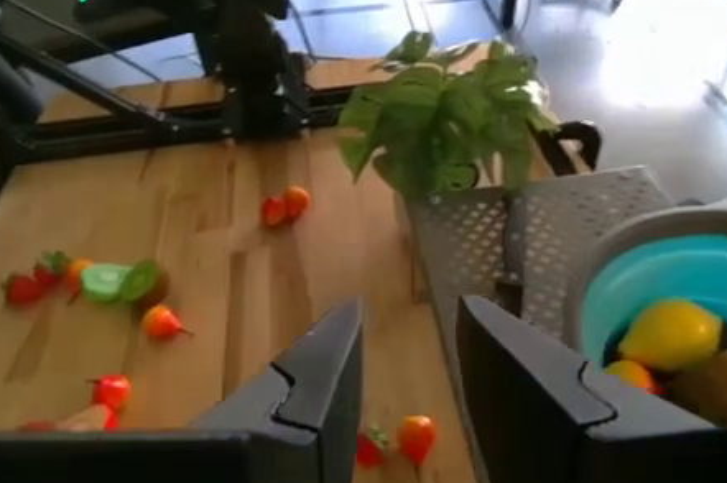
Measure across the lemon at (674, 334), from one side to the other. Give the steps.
Real span ~ 4.5 cm
Edges: (657, 369), (690, 303)
Span in the image = sqrt((690 - 657)**2 + (369 - 303)**2) = 74 px
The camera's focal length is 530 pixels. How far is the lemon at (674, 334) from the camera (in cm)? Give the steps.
Distance from the camera = focal length * real span / span in the image = 530 * 4.5 / 74 = 32.2 cm
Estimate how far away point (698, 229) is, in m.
0.322
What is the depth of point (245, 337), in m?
0.527
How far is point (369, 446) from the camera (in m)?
0.434
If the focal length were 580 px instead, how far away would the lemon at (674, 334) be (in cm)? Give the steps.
Distance from the camera = focal length * real span / span in the image = 580 * 4.5 / 74 = 35.3 cm
